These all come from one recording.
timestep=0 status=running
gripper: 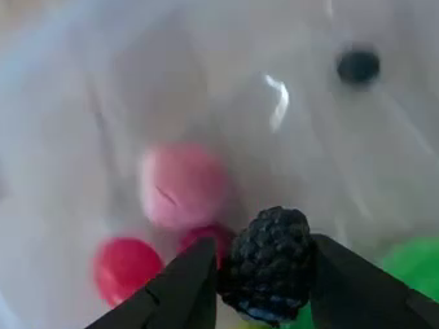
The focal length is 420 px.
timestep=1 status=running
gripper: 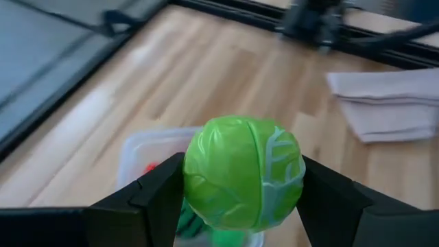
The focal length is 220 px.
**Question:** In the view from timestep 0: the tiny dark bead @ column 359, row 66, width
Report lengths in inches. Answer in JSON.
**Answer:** {"answer_in": 0.7}

